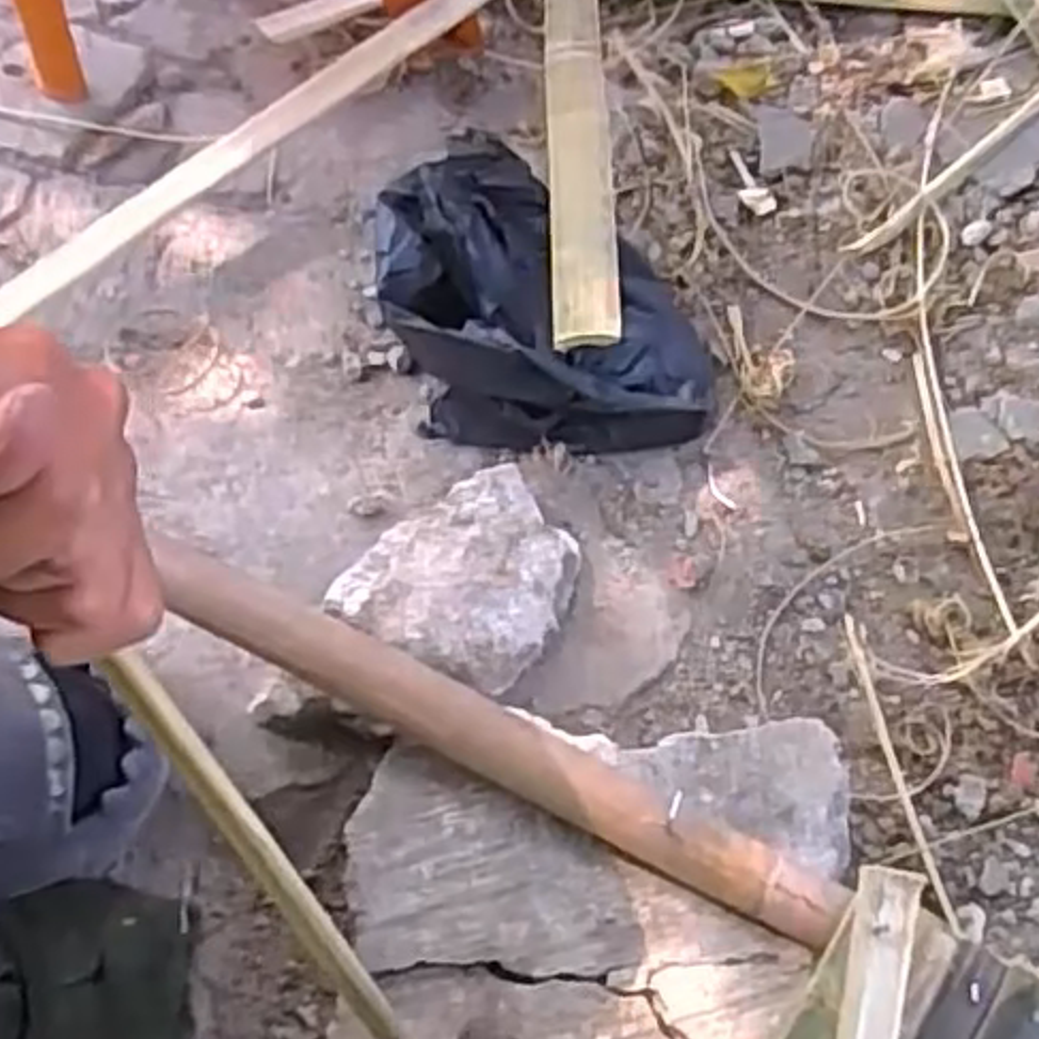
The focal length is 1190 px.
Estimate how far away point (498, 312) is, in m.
0.70
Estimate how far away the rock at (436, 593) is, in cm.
66.5
